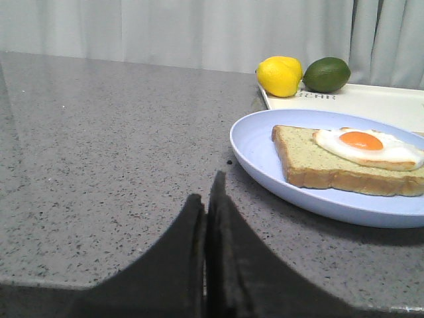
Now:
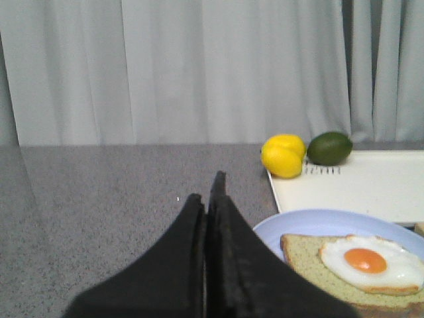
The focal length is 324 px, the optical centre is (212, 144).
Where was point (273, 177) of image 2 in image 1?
[267, 94]
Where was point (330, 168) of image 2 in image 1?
[325, 95]
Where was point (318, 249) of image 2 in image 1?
[313, 133]
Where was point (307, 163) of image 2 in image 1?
[301, 90]
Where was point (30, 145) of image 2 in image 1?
[8, 50]
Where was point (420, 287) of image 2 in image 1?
[417, 164]
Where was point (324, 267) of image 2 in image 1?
[318, 147]
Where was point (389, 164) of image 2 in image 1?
[384, 97]
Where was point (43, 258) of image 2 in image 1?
[18, 127]
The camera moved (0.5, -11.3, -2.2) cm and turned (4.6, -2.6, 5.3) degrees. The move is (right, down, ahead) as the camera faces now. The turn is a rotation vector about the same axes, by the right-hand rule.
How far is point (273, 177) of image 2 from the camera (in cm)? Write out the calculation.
Match in image 1: (267, 94)
Lens distortion: small
With the camera's turn undone = (267, 94) rotated by (-4.6, 2.6, -5.3) degrees = (278, 115)
Parallax in y = 115 - 177 = -62 px
Pixels from centre = 115 - 144 = -29 px
Depth = (focal length * move down - pixels from centre * move ahead) / parallax = (324 * (-11.3) - (-29) * (-2.2)) / (-62) = (-3661.2 - 63.8) / (-62) = -3725 / (-62) = 60.1 cm
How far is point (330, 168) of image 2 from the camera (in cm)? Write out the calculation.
Match in image 1: (325, 95)
Lens distortion: small
With the camera's turn undone = (325, 95) rotated by (-4.6, 2.6, -5.3) degrees = (337, 110)
Parallax in y = 110 - 168 = -58 px
Pixels from centre = 110 - 144 = -34 px
Depth = (focal length * move down - pixels from centre * move ahead) / parallax = (324 * (-11.3) - (-34) * (-2.2)) / (-58) = (-3661.2 - 74.8) / (-58) = -3736 / (-58) = 64.4 cm
